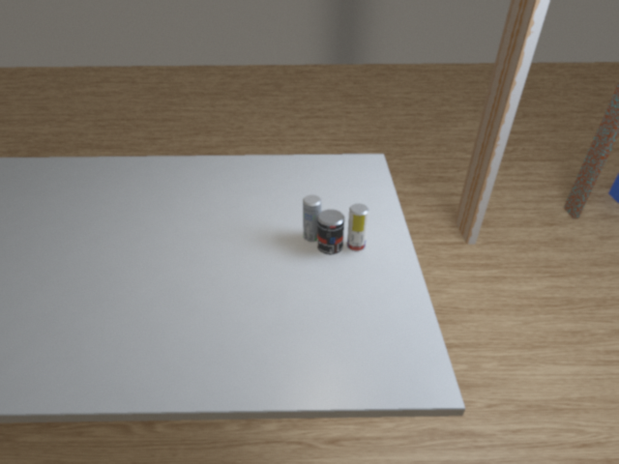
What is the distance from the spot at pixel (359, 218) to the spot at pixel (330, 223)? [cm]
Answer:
About 7.8 centimeters.
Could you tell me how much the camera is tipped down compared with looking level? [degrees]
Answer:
About 38 degrees.
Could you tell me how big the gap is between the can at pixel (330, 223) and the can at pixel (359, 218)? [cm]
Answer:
About 1.1 centimeters.
